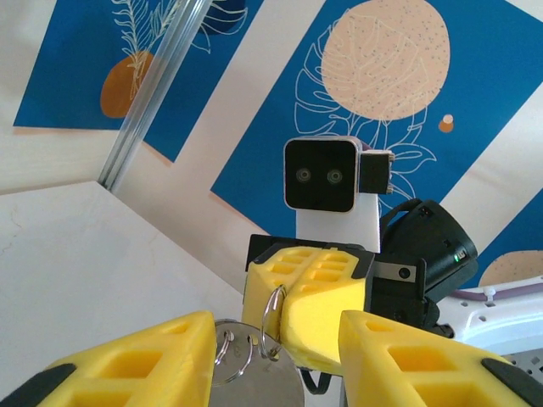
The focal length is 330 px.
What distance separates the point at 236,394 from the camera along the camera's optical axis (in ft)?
0.324

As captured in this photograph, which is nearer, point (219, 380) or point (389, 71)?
point (219, 380)

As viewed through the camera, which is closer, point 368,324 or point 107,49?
point 368,324

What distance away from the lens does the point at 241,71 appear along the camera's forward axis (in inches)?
28.21

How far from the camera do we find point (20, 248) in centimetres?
50.5

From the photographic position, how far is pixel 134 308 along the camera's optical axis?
0.532m

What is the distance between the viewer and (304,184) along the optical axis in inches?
7.70

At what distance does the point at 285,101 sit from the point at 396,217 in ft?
1.405

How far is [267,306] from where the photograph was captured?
0.383 feet

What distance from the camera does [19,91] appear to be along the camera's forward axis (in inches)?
19.97

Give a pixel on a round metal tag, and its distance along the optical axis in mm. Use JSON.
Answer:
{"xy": [254, 377], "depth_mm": 101}

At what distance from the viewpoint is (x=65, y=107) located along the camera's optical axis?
1.966 feet

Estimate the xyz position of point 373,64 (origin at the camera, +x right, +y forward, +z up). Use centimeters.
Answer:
(19.9, 64.9, 27.2)

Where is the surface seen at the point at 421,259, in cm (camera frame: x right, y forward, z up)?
(8.3, 18.4, -3.2)

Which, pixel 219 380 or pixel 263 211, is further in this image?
pixel 263 211

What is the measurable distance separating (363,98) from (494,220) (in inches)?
13.66

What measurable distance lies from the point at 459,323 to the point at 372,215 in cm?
16.5

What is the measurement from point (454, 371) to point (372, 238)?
5.60 inches
